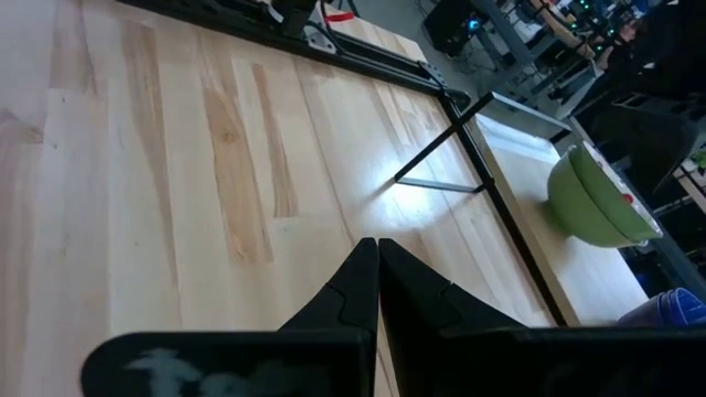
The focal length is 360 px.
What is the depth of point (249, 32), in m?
0.49
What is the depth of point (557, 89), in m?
3.37
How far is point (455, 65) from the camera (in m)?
3.18
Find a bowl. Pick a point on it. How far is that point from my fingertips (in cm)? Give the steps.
Where the fingertips would meet: at (385, 259), depth ≈ 10.9 cm
Bowl: at (613, 197), depth ≈ 32.0 cm
Ahead = object depth - fingertip depth = 32.0 - 10.9 = 21.1 cm
Right of the fingertips ≈ 22.7 cm
Down from the fingertips ≈ -1.9 cm
Total distance = √(ahead² + right² + down²) = √(21.1² + 22.7² + (-1.9)²) = 31.1 cm
